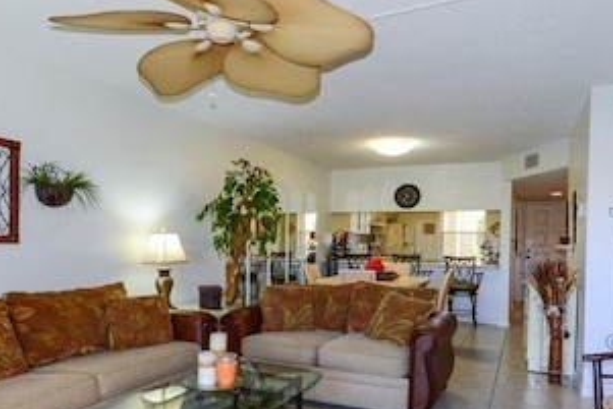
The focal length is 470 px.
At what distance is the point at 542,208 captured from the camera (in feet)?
30.9

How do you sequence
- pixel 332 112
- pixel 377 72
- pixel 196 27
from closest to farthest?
pixel 196 27 < pixel 377 72 < pixel 332 112

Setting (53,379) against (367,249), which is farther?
(367,249)

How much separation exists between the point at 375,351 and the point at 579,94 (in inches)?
114

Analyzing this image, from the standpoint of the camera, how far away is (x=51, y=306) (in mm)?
3049

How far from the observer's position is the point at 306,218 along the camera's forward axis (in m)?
7.67

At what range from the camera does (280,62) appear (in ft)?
7.24

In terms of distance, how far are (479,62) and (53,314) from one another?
11.1ft

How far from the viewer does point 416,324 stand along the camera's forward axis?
3.47 m

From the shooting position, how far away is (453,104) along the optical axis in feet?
14.8

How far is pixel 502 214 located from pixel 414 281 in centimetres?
263

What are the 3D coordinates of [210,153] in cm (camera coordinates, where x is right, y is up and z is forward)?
(-108, 54, 532)

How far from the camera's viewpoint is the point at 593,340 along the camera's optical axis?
3.92 m

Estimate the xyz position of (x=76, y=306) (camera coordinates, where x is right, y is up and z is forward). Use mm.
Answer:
(-1579, -710, 3172)

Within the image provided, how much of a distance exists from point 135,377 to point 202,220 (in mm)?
2420

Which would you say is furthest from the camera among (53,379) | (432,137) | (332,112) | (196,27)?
(432,137)

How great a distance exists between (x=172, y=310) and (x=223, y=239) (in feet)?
3.84

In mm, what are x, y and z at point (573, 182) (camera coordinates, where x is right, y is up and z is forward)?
(2923, 218, 5282)

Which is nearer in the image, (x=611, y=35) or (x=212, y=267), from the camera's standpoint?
(x=611, y=35)

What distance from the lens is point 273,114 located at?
4951 millimetres

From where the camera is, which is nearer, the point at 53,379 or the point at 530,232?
the point at 53,379

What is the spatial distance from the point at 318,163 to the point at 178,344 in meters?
4.84

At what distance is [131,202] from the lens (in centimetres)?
427
